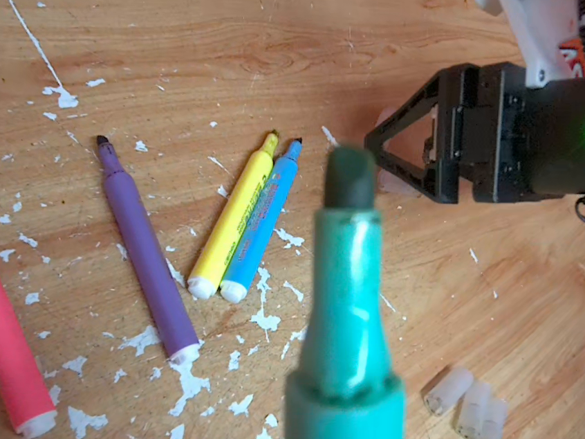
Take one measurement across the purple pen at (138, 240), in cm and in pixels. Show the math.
Real span: about 12.3 cm
Edge pixels: (96, 137), (189, 362)
Apparent span = sqrt((189 - 96)^2 + (362 - 137)^2) = 243 px
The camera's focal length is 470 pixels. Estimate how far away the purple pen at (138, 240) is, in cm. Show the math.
Distance from the camera = focal length * real span / apparent span = 470 * 12.3 / 243 = 23.8 cm
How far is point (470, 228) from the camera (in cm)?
38.7
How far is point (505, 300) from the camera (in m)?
0.38
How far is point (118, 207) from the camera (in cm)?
23.9
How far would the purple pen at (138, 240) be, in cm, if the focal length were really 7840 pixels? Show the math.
Distance from the camera = focal length * real span / apparent span = 7840 * 12.3 / 243 = 396.8 cm
